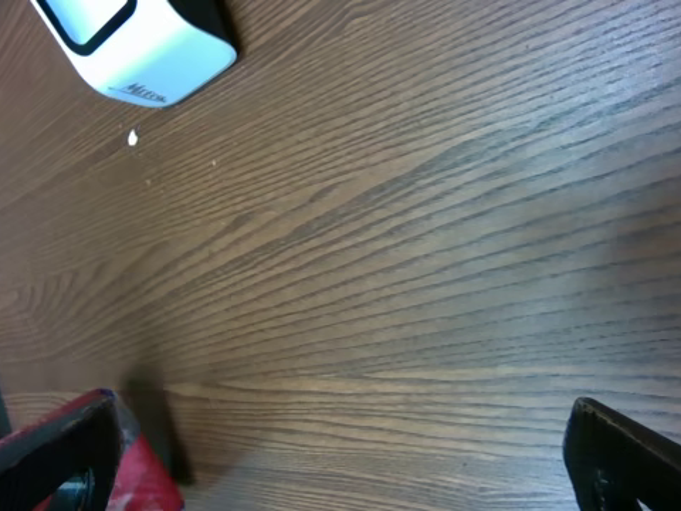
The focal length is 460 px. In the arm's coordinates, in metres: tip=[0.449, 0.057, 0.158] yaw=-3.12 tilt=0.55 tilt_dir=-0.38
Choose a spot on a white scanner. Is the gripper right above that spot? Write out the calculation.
White scanner: pixel (148, 48)
Where the gripper would land: (501, 261)
Offset right in the image ≈ -0.192 m
Offset up in the image ≈ 0.110 m
Image right, in the arm's axes = (cos(yaw), sin(yaw)) = (cos(-3.12), sin(-3.12)) = (-1.000, -0.022)
Image up, in the arm's axes = (-sin(yaw), cos(yaw)) = (0.022, -1.000)
Move = offset right × image right + offset up × image up = -0.192 × (-1.000, -0.022) + 0.110 × (0.022, -1.000) = (0.194, -0.106) m
Goal = tip + move = (0.449, 0.057) + (0.194, -0.106) = (0.643, -0.049) m
Length of the move = √(0.194² + (-0.106)²) = 0.221 m
Lined up (within 0.02 m)? 0.221 ≥ 0.02, so no
